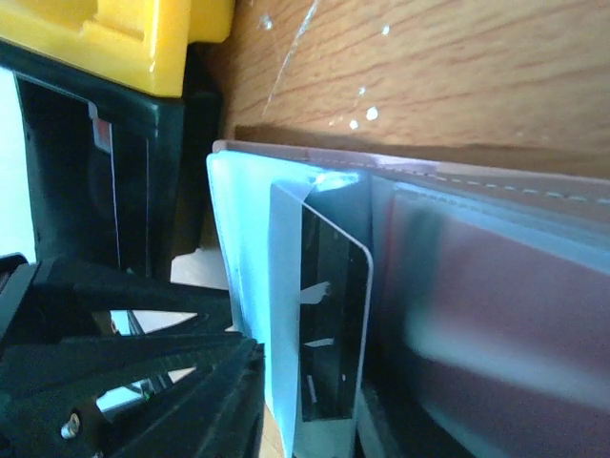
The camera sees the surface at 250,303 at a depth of 132 millimetres.
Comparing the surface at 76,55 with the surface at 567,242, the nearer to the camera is the surface at 567,242.
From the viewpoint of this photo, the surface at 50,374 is 110 millimetres away.
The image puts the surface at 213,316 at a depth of 167 millimetres.
